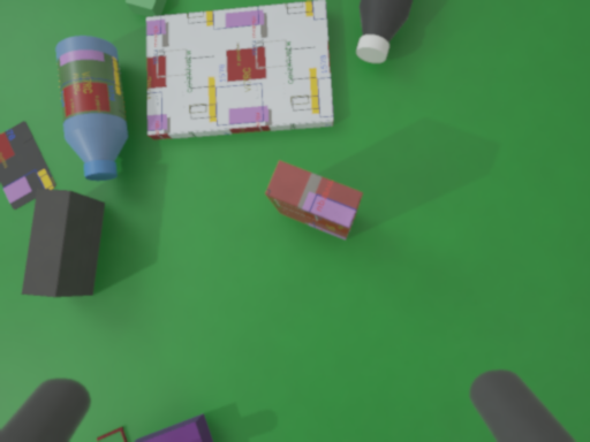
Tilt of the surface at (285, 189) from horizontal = 0°
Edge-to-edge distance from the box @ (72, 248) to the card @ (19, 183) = 2.8 centimetres
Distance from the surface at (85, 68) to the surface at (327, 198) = 27.9 centimetres
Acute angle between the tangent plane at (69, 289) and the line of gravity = 0°
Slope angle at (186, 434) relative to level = 1°
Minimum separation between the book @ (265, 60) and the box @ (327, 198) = 6.2 centimetres
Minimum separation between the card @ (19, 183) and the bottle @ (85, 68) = 4.9 centimetres
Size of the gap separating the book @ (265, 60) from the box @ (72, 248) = 8.4 centimetres
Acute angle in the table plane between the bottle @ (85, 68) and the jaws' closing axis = 81°
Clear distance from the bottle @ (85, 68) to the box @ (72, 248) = 1.8 centimetres
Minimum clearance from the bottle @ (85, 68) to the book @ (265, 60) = 2.0 centimetres
